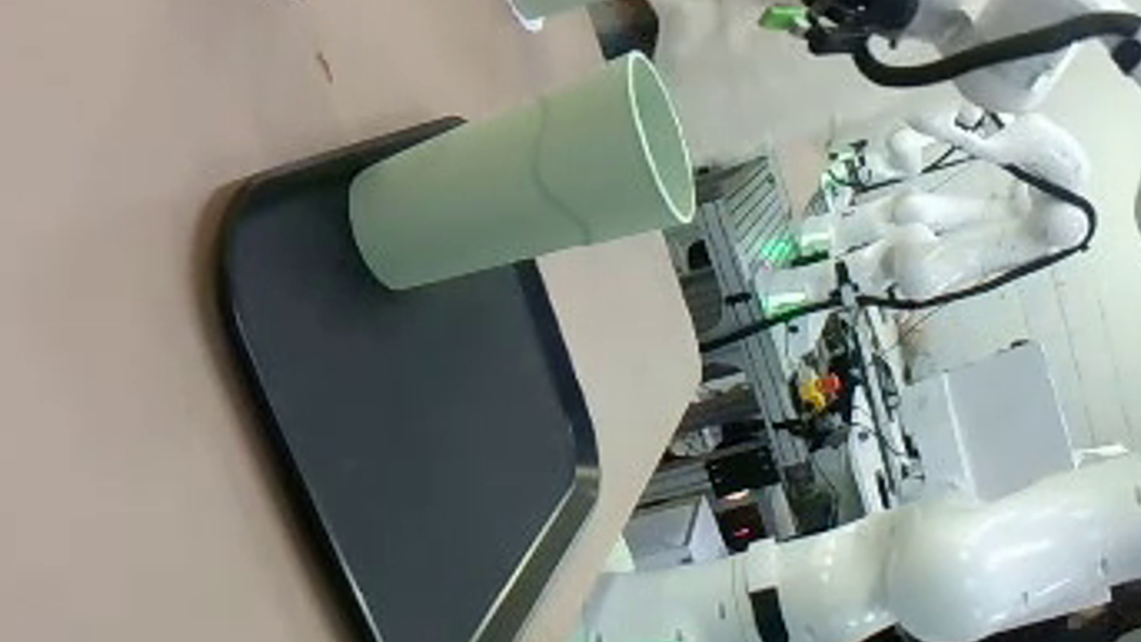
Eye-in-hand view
For the cup at pixel (580, 164), is its width over 20 centimeters?
[A] No
[B] Yes
[A]
What distance separates the cup at pixel (580, 164) from the camera?
[A] 102.7 centimeters
[B] 14.5 centimeters
[C] 53.4 centimeters
[D] 27.8 centimeters
[C]
real length of the cup at pixel (580, 164)?
[A] 7.8 centimeters
[B] 3.6 centimeters
[C] 17.0 centimeters
[C]
